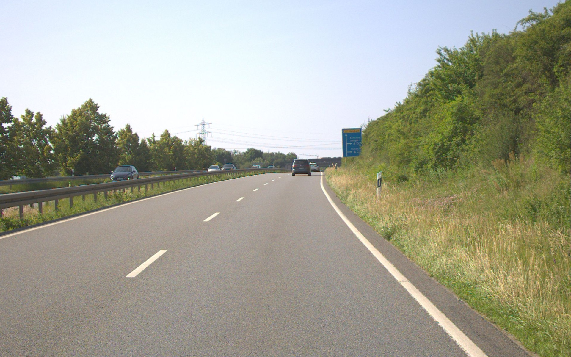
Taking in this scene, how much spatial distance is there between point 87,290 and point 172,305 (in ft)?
5.37

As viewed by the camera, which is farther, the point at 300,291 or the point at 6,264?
the point at 6,264

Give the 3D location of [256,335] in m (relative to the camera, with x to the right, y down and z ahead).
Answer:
(-0.24, 1.42, 9.04)

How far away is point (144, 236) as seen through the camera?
20.3 meters

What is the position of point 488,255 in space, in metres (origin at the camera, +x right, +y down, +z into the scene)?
(2.45, 0.96, 12.17)

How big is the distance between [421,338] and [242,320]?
1.85 m

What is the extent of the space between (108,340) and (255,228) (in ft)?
46.0

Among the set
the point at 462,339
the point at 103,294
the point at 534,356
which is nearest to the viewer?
the point at 534,356

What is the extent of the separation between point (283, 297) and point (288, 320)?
1637 millimetres

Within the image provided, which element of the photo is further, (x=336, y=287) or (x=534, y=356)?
(x=336, y=287)

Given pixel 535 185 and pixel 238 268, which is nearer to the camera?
pixel 238 268

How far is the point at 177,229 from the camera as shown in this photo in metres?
22.2

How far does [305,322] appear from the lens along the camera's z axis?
9.79 metres

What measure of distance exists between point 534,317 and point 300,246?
367 inches

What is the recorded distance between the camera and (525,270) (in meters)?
11.8

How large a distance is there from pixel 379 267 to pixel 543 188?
9.82 metres

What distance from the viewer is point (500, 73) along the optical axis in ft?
116

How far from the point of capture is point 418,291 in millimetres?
12012

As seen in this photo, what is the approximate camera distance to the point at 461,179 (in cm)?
3544

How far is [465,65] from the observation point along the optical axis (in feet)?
135

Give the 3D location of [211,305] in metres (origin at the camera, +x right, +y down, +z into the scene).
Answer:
(-0.77, 1.38, 10.85)

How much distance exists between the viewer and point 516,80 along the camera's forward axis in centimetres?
3415

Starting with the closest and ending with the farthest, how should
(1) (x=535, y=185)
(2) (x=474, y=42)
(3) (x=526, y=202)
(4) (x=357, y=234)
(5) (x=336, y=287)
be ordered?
(5) (x=336, y=287) < (4) (x=357, y=234) < (3) (x=526, y=202) < (1) (x=535, y=185) < (2) (x=474, y=42)
